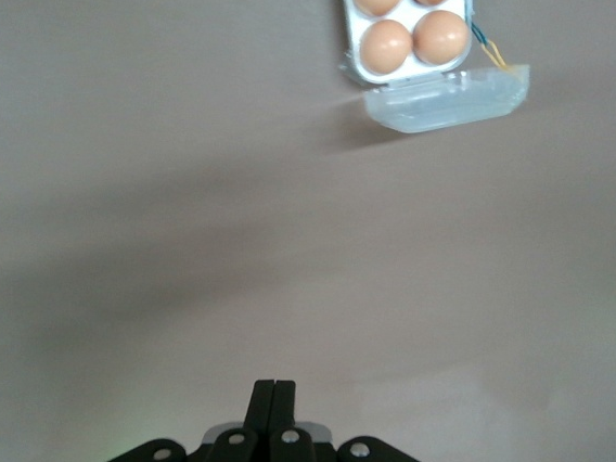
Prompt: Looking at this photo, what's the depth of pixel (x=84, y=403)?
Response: 48.2 cm

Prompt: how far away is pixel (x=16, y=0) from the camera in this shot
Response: 33.7 cm

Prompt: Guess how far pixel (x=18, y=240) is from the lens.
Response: 40.5 cm

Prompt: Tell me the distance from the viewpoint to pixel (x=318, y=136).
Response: 40.3 cm

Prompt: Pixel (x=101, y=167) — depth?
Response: 39.0 cm

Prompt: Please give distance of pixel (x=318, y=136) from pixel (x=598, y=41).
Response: 27.5 cm

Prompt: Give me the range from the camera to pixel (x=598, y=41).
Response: 39.9 cm

